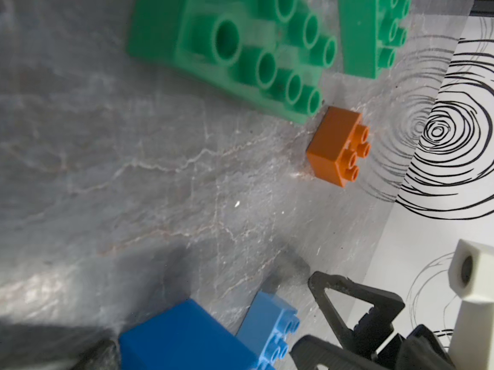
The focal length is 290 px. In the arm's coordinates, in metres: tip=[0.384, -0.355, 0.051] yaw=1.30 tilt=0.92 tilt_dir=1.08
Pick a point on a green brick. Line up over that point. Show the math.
Green brick: at (227, 33)
Spot straight below the gripper: (179, 286)
Offset right in the image ≈ 0.015 m
Offset up in the image ≈ 0.086 m
Image right, in the arm's axes = (cos(yaw), sin(yaw)) = (cos(1.30), sin(1.30)) = (0.267, 0.964)
Image up, in the arm's axes = (-sin(yaw), cos(yaw)) = (-0.964, 0.267)
Move = offset right × image right + offset up × image up = 0.015 × (0.267, 0.964) + 0.086 × (-0.964, 0.267) = (-0.079, 0.037) m
Target = tip + move = (0.384, -0.355) + (-0.079, 0.037) = (0.305, -0.318) m
Length of the move = √((-0.079)² + 0.037²) = 0.087 m
Lined up to begin with (within 0.02 m)? 0.087 ≥ 0.02, so no
